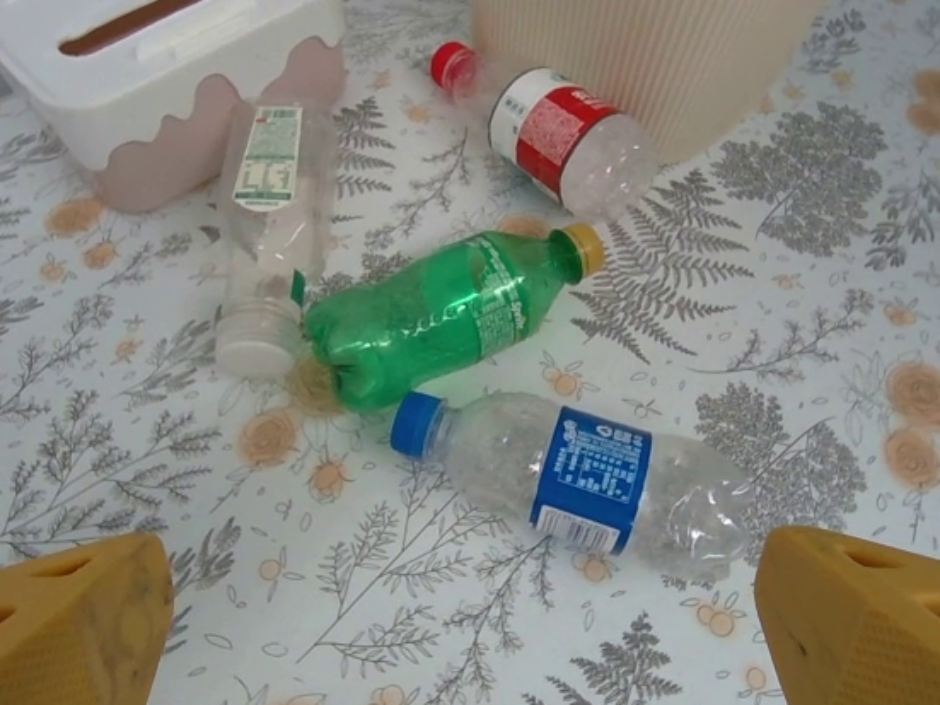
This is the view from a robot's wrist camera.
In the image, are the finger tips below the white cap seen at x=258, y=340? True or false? true
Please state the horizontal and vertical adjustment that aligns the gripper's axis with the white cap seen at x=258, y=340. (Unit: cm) left by 9.7 cm; down by 7.9 cm
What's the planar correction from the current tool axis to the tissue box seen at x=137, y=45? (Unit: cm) left by 17.8 cm; up by 4.8 cm
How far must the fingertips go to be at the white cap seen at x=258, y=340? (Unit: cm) 25.2 cm
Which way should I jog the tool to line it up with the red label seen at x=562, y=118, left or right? right
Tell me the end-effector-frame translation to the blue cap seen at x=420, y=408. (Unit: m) left by 0.018 m; down by 0.100 m; forward by 0.192 m
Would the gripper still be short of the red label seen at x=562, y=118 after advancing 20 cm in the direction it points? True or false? true
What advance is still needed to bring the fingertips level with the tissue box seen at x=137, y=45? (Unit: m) 0.324 m
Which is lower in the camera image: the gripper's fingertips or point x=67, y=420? the gripper's fingertips
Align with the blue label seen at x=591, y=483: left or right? right
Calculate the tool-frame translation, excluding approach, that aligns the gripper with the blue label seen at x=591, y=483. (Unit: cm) right by 5.5 cm; down by 11.0 cm
